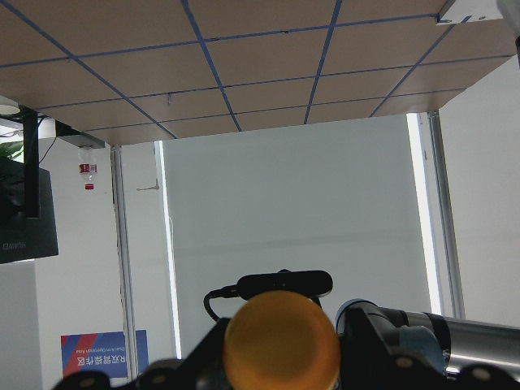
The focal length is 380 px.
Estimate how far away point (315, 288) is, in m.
0.333
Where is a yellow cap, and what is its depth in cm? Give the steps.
Location: (280, 340)
Edge pixels: (224, 340), (338, 340)
Size in the image = 338 - 224 = 114 px
Physical size ≈ 3.8 cm
Distance from the camera = focal length * physical size / size in the image = 380 * 3.8 / 114 = 12.7 cm
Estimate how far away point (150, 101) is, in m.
0.972
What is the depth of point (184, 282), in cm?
258.2
